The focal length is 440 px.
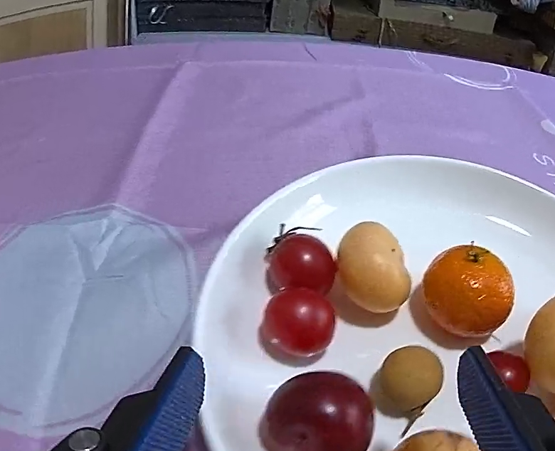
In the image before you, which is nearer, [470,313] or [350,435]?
[350,435]

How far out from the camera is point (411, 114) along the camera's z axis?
391 mm

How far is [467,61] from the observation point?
1.700ft

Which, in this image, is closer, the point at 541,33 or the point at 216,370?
the point at 216,370

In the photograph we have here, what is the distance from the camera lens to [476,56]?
3.732 feet

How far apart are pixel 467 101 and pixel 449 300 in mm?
312

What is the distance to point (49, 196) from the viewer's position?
297 millimetres

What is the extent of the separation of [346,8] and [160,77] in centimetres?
91.0

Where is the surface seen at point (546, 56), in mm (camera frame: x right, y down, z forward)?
(795, -527, 1073)

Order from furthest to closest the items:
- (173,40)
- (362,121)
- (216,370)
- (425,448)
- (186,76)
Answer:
(173,40), (186,76), (362,121), (216,370), (425,448)

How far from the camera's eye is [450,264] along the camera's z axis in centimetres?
19.5

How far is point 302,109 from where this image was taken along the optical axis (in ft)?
1.28

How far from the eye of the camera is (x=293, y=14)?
1156 mm

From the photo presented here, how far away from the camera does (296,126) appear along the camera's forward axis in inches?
14.44

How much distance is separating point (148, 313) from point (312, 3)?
3.747ft

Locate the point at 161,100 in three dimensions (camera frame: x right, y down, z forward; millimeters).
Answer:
(-113, -119, 400)

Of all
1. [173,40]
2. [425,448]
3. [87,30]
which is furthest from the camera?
[173,40]

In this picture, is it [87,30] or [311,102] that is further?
[87,30]

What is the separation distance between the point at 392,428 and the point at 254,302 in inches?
3.49

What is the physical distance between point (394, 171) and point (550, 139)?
24.3 centimetres

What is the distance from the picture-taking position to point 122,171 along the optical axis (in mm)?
318

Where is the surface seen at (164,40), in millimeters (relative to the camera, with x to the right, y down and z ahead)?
(-338, -531, 1157)

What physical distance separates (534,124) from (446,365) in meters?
0.33
